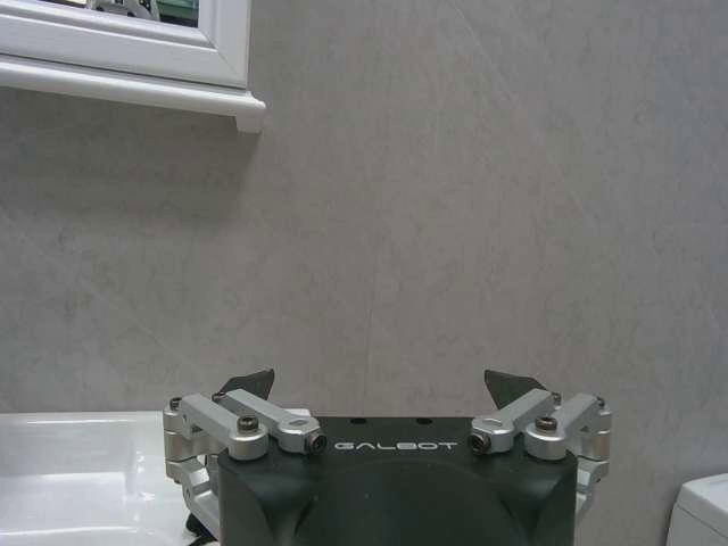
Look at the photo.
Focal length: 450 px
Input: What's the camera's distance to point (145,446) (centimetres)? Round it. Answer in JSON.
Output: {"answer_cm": 53}
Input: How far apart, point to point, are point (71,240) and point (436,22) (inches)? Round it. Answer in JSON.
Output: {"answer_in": 21}
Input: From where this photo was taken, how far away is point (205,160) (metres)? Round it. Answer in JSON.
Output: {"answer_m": 0.53}
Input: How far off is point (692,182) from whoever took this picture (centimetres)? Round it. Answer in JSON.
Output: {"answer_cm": 70}
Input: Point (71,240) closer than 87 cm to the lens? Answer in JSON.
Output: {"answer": true}
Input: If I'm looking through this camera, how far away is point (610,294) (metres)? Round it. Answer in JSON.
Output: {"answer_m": 0.69}
